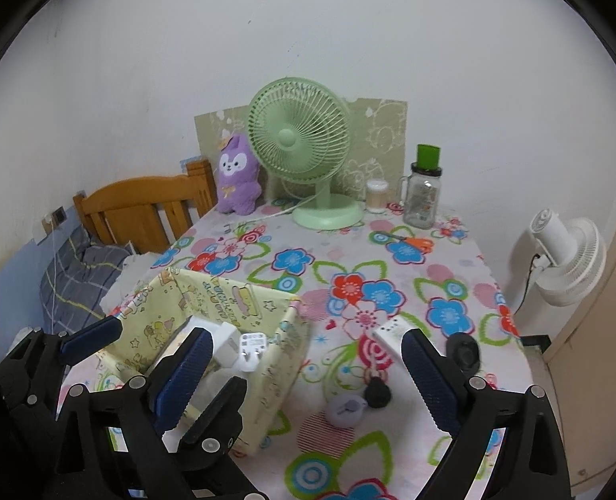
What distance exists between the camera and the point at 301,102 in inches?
14.43

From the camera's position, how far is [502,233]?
0.61 m

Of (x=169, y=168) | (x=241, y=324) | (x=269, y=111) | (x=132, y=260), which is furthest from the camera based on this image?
(x=169, y=168)

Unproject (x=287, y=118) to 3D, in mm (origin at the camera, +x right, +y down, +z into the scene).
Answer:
(-36, -233, 389)

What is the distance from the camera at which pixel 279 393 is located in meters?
0.21

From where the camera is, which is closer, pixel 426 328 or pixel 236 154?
pixel 426 328

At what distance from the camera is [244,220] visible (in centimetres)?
62.0

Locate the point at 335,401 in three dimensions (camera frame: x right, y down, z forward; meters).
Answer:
(0.030, 0.164, 0.229)

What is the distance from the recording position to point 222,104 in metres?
0.59

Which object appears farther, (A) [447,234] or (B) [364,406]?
(A) [447,234]

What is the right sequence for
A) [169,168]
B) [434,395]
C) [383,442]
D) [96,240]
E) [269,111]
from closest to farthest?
[434,395] → [383,442] → [269,111] → [169,168] → [96,240]

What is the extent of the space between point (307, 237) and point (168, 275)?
1.001 ft

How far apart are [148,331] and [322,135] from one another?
1.332 feet

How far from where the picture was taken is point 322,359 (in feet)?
0.93

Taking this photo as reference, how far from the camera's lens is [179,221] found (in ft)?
2.66

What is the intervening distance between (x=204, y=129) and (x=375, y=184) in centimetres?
52.7

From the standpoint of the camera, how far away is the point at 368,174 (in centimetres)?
63.5

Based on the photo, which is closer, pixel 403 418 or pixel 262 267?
pixel 403 418

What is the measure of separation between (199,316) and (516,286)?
1.05 m

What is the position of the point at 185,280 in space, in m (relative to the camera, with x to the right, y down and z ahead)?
(-0.163, 0.040, 0.296)

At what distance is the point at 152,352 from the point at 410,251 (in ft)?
1.57

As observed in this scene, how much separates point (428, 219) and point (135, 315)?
1.892ft

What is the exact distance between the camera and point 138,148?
0.70 meters
